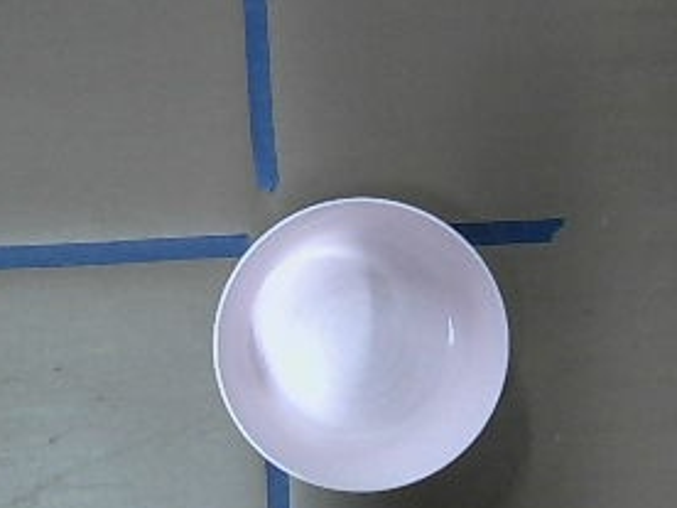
> what's the real distance the pink bowl at (359,347) to point (246,344)
(Unit: centimeters) Just the number.
5.0
> Measure the straight-line distance from point (82,77) to point (381,42). (Unit: centimeters) Just the number.
13.0
> What depth would a depth sensor at the camera report for the pink bowl at (359,347) in centimeters? Just the number.
49.7
> Could you estimate how far point (163,251) is from the camera in centimeters? Just the number.
49.7
> What's the spatial distance between point (163,251) and point (219,479) in centimeters? Just the number.
10.5
> does point (82,77) sit further than 20cm away from the lens
Yes or no?
Yes
